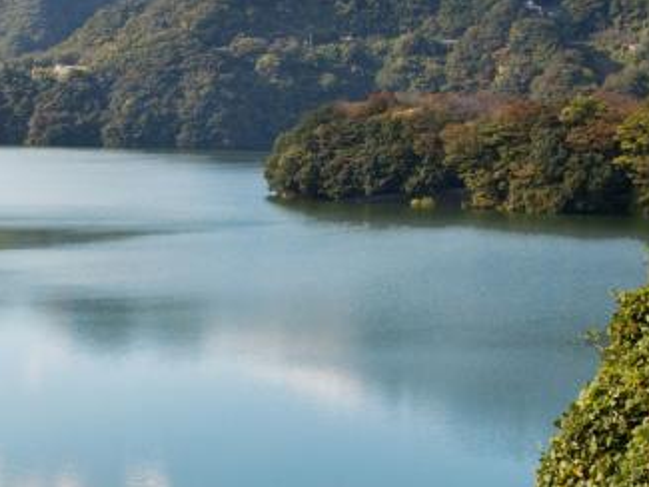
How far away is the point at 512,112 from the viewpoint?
58.6 m

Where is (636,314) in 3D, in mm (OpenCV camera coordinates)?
(1976, 467, 8803)

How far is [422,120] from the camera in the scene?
61.4 meters

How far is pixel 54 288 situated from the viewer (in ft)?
98.5

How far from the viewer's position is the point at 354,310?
28659mm

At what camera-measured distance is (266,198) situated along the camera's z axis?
58.4 m

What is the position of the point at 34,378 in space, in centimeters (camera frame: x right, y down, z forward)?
(-496, 234, 2112)

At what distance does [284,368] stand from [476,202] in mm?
34214

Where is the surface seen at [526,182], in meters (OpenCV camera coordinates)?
(8.04, -2.51, 54.76)

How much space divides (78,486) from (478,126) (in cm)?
4466

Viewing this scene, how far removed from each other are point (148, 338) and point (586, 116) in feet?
119

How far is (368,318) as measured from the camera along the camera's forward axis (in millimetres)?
27726

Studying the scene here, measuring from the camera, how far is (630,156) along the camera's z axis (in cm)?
5358

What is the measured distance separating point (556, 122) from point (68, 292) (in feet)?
106

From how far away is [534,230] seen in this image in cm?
4699

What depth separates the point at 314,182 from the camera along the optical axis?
58420 millimetres
